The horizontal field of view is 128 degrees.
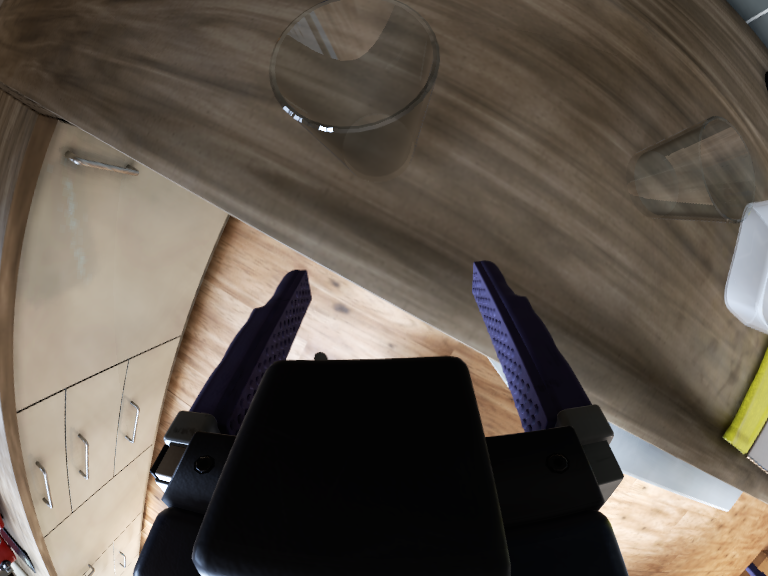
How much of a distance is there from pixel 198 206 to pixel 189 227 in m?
0.065

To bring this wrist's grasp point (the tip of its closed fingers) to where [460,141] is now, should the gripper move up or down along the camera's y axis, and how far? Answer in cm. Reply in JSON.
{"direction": "up", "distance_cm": 10.6}

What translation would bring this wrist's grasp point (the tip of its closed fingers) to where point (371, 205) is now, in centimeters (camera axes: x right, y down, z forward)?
(-1.2, -5.7, 8.0)

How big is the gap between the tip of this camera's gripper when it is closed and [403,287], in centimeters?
8.7

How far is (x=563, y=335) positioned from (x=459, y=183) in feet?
0.482

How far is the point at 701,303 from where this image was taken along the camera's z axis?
240 mm

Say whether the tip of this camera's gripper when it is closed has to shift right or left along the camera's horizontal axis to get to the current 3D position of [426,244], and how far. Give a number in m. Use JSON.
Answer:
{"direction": "right", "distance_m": 0.028}

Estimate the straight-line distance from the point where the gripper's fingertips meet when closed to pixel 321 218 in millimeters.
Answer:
108

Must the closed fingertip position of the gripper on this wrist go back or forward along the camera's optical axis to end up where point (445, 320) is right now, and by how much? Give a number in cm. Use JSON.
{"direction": "forward", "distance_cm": 8.7}

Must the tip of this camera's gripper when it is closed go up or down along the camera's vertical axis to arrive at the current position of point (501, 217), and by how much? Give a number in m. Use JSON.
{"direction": "up", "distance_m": 0.049}

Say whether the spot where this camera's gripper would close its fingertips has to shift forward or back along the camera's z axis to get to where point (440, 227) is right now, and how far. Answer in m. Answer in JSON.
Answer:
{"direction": "forward", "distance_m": 0.079}

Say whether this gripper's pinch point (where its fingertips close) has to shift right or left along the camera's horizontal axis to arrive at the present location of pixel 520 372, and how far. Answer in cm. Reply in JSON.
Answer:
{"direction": "right", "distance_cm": 3.7}

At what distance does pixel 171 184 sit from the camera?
682mm

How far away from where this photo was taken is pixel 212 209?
923 mm

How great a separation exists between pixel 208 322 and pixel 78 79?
3.675ft

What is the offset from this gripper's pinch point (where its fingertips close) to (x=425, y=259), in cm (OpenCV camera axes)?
(2.7, -1.7, 8.2)

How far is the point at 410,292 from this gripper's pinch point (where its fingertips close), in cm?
8.8

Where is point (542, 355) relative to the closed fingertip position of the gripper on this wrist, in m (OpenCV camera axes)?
(0.044, 0.024, -0.074)

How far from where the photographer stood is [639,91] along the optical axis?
8.61 inches

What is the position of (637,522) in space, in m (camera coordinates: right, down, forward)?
(1.468, 1.358, 1.277)
